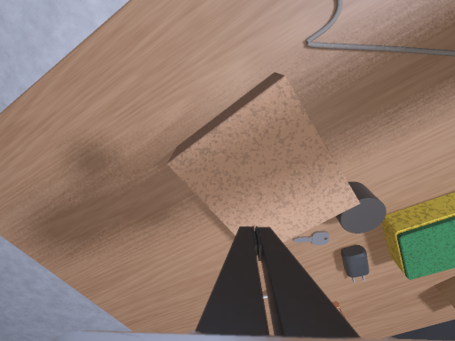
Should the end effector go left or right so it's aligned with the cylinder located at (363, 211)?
right
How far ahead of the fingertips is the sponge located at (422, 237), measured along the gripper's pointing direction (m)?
0.112m
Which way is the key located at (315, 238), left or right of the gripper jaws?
right
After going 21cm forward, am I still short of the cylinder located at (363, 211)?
no
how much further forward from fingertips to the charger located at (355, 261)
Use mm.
141mm
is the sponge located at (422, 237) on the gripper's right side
yes
